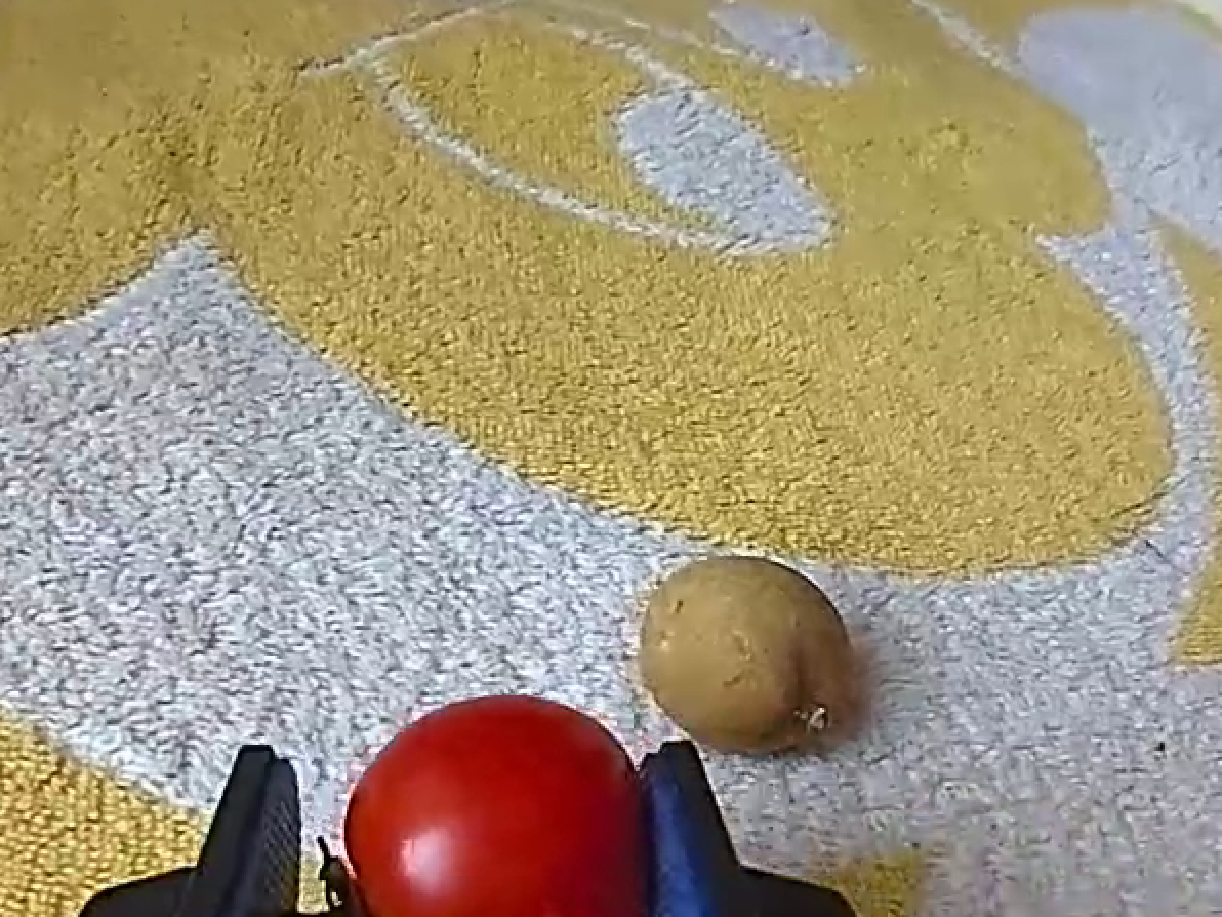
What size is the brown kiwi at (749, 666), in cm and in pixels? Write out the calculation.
True size: about 2.6 cm
Edge pixels: (749, 556), (749, 755)
Apparent size = 755 - 556 = 199 px
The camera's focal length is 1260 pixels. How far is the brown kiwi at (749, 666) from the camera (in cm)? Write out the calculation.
Depth = focal length * true size / apparent size = 1260 * 2.6 / 199 = 16.5 cm
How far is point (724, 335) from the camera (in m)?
0.233
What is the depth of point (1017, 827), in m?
0.163
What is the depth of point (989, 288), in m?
0.251
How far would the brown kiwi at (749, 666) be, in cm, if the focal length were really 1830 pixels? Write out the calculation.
Depth = focal length * true size / apparent size = 1830 * 2.6 / 199 = 23.9 cm
